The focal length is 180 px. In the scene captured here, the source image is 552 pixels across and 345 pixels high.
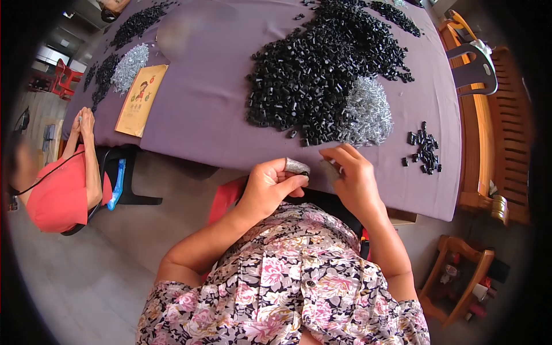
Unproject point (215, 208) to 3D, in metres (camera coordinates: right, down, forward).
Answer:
(-0.130, 0.058, 0.375)

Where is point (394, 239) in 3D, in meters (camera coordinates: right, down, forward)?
(0.217, 0.102, 0.252)

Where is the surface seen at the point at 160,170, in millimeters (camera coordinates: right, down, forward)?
(-684, -71, 901)

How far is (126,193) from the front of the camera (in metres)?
0.616

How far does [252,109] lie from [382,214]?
0.303 meters

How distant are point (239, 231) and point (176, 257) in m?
0.141

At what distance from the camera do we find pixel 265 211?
26.3 centimetres

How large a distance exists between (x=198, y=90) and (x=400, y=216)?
3.015 feet

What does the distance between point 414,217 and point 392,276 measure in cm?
63.6

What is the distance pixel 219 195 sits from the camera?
15.07 inches

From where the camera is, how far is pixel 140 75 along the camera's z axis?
0.336 metres

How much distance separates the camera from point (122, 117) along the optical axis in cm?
34.8

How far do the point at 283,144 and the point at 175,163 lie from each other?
31.41 inches

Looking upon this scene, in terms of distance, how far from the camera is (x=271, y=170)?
269 millimetres

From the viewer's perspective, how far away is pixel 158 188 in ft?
2.970

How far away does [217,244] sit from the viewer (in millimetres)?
279

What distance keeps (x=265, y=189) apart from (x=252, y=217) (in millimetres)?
48

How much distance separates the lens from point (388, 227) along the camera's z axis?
250 millimetres

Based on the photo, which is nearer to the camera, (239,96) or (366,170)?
(366,170)
